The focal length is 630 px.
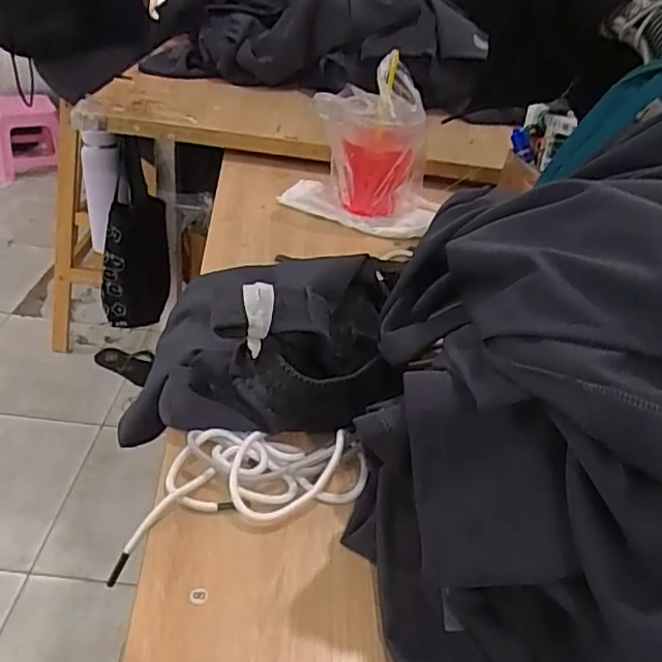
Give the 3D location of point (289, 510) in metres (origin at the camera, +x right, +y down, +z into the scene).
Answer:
(-0.030, 0.131, 0.461)

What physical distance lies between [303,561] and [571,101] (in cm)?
60.2

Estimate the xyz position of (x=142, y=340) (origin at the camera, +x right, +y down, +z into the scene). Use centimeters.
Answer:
(-54.6, 2.8, 183.1)

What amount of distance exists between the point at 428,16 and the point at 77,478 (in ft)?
3.861

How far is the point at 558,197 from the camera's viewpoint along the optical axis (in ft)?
1.293

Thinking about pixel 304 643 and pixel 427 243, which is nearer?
pixel 304 643

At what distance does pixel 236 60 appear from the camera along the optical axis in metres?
1.152

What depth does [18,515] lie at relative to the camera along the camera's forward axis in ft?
4.257

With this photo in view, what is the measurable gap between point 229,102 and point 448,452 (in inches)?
33.60

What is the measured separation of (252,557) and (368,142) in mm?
601

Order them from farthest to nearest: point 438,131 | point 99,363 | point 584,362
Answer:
point 99,363 → point 438,131 → point 584,362

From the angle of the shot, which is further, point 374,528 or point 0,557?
point 0,557

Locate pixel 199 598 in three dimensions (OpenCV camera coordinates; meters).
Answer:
(-0.084, 0.170, 0.402)

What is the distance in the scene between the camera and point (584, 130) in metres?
0.550

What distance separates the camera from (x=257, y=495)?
1.537 ft

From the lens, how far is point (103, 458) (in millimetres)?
1472

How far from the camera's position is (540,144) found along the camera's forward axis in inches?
33.52

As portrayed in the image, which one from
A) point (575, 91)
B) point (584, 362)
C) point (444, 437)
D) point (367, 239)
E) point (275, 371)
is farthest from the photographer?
point (367, 239)

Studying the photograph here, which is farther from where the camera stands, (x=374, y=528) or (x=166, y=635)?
(x=374, y=528)

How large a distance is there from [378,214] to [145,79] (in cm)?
59.2

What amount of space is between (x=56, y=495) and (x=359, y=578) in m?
1.120

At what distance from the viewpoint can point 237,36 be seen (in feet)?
3.842

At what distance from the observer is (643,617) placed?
291mm
